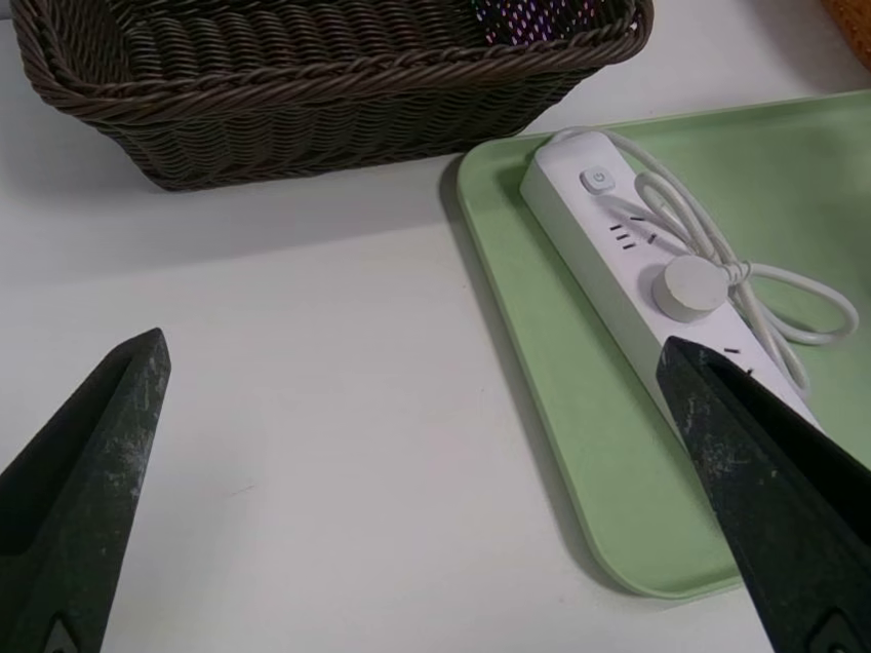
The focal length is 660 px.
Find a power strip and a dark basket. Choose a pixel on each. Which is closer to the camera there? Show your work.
Power strip: pixel (619, 250), depth ≈ 34.0 cm
Dark basket: pixel (244, 90), depth ≈ 27.8 cm
Comparison: 27.8 < 34.0
Closer: dark basket
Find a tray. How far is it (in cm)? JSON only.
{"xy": [778, 162], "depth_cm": 41.7}
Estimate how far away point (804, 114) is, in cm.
43.5
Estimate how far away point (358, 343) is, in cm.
34.4
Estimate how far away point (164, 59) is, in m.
0.405
